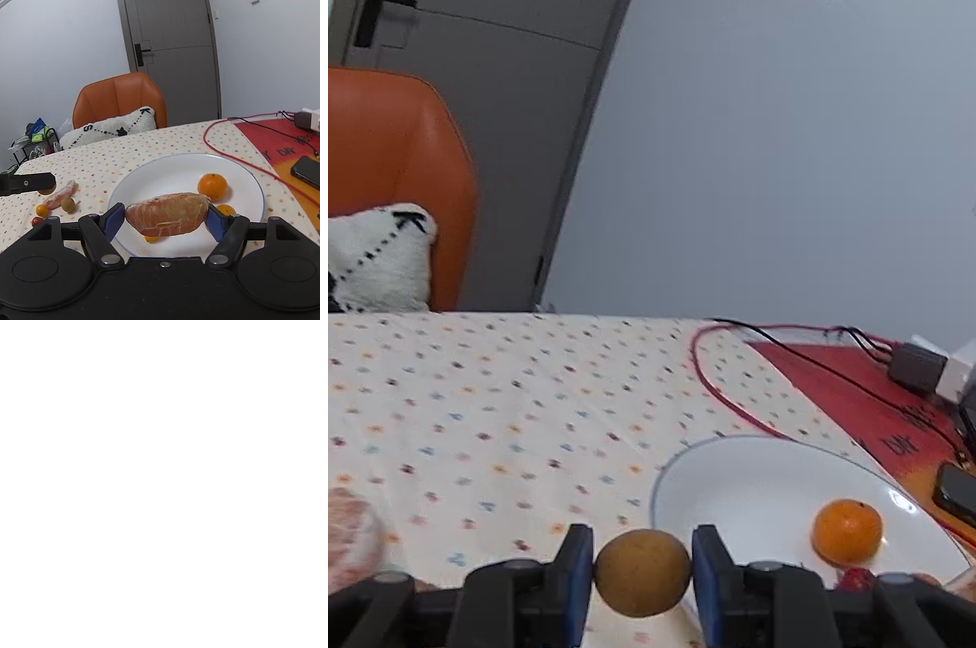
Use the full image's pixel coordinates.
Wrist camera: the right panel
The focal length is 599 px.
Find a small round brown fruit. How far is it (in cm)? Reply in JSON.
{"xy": [642, 573], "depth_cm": 14.0}
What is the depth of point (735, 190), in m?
1.298
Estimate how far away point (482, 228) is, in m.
1.850
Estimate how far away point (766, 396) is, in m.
0.521
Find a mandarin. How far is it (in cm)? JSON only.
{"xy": [846, 529], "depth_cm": 32.6}
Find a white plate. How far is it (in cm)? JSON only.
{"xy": [734, 488], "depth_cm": 35.0}
